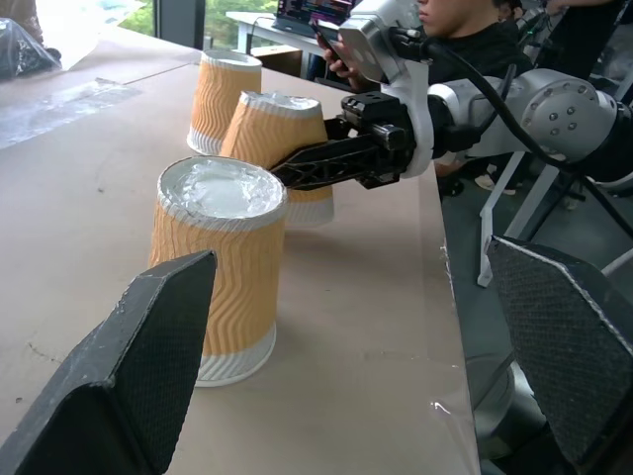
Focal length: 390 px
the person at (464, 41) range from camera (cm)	90.1
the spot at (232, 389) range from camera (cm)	18.2
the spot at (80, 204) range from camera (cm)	27.1
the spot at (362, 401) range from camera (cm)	19.4
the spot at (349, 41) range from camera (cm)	25.5
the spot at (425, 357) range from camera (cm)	22.6
